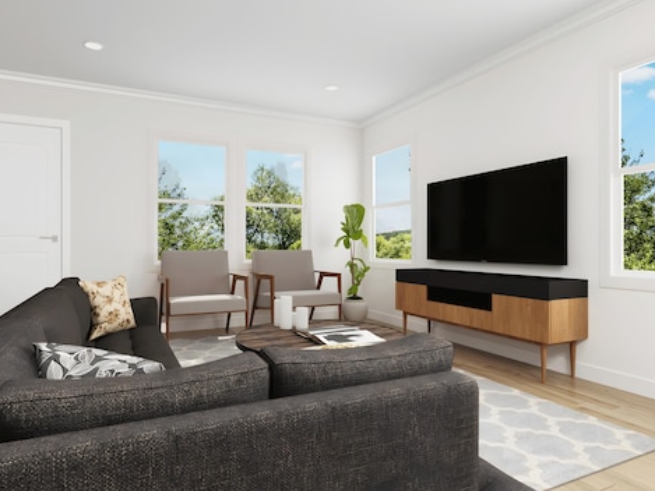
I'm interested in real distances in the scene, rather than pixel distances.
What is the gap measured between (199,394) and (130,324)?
2.34 metres

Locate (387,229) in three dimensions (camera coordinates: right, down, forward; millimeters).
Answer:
(735, -200, 5569)

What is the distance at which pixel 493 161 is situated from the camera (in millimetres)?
4035

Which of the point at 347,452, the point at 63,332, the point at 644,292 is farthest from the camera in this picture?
the point at 644,292

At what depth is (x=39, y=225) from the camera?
166 inches

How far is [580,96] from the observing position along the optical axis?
3.32 metres

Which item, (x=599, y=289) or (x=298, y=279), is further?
(x=298, y=279)

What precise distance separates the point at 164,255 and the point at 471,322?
3.04 metres

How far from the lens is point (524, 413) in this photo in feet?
8.44

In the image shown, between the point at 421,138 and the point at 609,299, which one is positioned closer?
the point at 609,299

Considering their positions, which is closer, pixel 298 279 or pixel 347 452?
pixel 347 452

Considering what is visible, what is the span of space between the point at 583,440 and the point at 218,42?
3.60m

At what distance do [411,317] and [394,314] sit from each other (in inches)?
12.3

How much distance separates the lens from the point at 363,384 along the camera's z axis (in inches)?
40.4

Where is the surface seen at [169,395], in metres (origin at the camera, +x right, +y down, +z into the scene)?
(-0.31, 0.29, 0.85)

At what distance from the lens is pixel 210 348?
403cm

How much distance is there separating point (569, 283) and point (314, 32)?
261 cm

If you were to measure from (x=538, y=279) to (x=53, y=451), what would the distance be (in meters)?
3.17

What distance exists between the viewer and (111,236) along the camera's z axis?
452 centimetres

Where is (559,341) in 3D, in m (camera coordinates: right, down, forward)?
(1.56, 0.65, 3.11)

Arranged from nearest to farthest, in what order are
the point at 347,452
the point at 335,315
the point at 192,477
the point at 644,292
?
1. the point at 192,477
2. the point at 347,452
3. the point at 644,292
4. the point at 335,315

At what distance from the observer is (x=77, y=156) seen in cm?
436

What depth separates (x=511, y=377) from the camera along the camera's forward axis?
130 inches
